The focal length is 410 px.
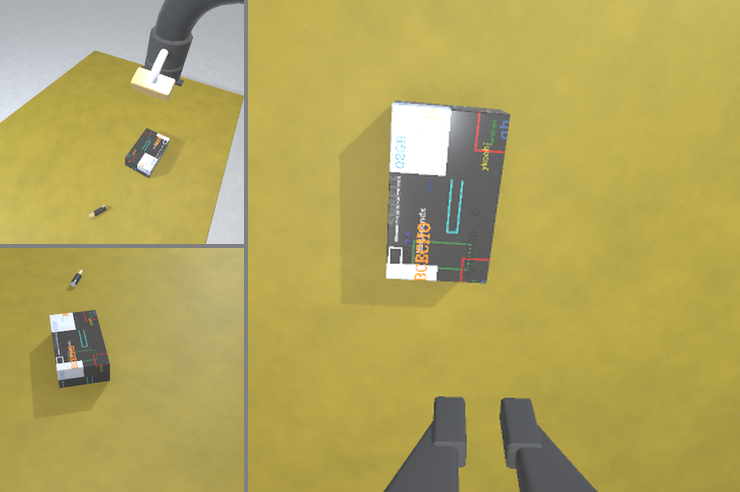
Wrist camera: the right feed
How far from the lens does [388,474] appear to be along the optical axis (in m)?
0.50

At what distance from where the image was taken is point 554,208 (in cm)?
39.4

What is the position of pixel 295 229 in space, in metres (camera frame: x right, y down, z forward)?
(-0.185, -0.016, 0.358)

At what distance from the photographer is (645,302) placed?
45.4 centimetres

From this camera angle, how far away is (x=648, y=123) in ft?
1.24

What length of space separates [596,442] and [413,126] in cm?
44.4

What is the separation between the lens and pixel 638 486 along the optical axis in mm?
572

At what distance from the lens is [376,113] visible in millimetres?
333

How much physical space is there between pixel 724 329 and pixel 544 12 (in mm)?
382

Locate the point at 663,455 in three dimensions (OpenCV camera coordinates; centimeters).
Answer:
(21.4, 26.9, 55.5)

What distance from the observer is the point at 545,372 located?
1.545 ft

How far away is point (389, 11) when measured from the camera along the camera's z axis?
30.6 centimetres

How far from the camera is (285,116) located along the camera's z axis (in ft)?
1.05

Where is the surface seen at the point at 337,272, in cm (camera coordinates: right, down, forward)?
(-15.4, 2.6, 38.2)

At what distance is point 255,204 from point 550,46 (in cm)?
28.7
